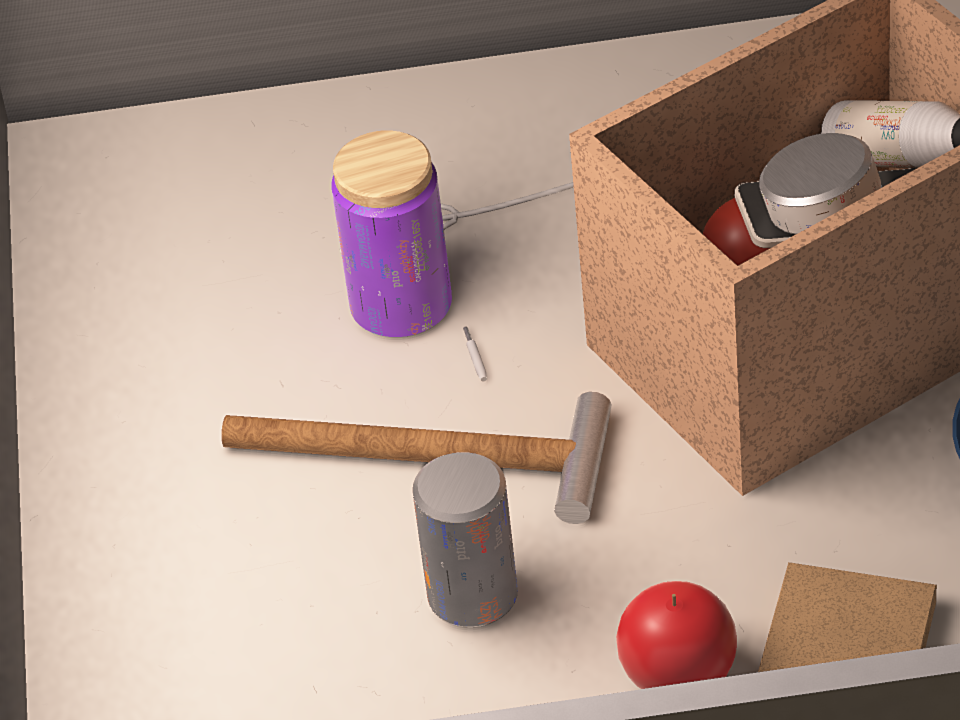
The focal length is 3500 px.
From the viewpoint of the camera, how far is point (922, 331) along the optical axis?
2.598 m

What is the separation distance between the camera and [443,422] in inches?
104.91

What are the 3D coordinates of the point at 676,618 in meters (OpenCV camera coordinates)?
(0.135, 0.178, 2.411)

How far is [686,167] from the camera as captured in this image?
2.633 m

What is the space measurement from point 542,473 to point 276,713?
28.9 centimetres

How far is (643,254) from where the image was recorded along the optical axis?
2539 mm

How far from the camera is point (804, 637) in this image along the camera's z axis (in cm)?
246.3

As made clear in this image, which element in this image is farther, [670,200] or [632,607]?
[670,200]

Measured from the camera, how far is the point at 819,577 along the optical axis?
2500 millimetres

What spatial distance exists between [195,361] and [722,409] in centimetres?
44.1

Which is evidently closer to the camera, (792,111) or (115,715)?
(115,715)

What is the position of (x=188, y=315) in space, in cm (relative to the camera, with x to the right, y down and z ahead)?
(-23.1, -3.5, 276.9)

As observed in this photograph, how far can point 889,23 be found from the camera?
2.673m

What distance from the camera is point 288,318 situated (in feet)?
9.046

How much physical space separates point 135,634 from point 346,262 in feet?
1.140

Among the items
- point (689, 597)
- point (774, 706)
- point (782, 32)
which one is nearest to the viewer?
point (774, 706)

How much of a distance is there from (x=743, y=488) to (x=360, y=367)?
32.8cm
